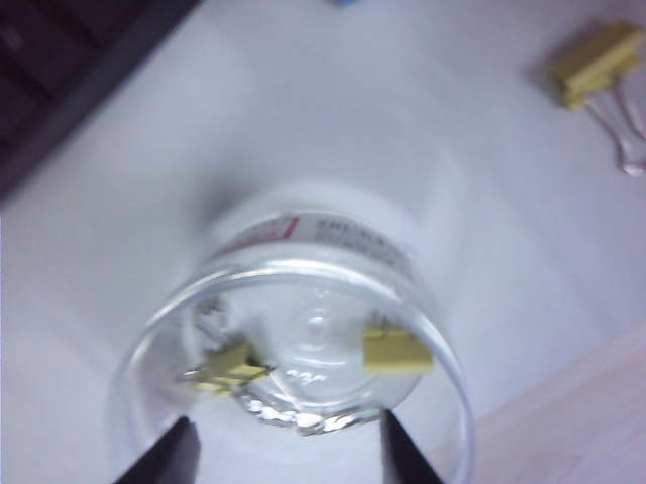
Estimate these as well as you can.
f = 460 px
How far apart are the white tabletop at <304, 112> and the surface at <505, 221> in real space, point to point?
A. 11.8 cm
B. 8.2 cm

B

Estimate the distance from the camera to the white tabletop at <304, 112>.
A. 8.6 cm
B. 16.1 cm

B

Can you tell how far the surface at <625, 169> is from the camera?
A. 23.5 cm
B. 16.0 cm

B

